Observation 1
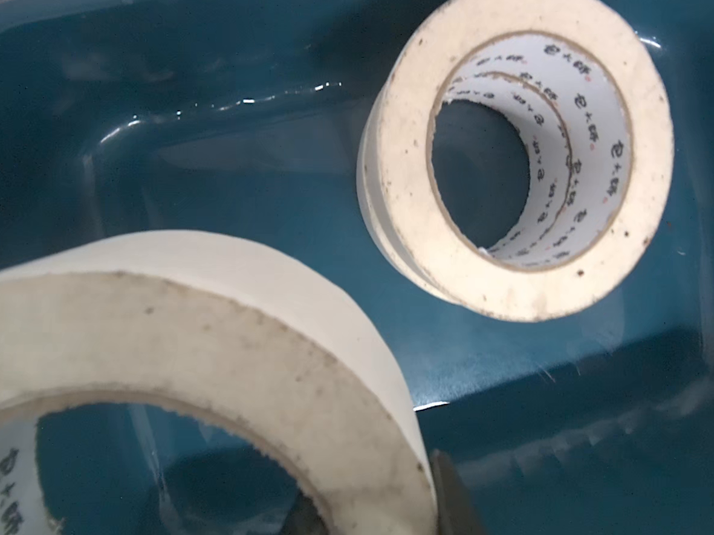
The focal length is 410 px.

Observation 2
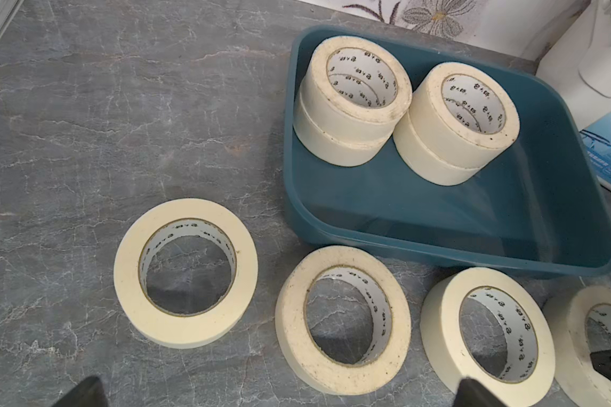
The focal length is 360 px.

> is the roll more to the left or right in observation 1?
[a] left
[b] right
[b]
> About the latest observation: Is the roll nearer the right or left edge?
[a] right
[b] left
[b]
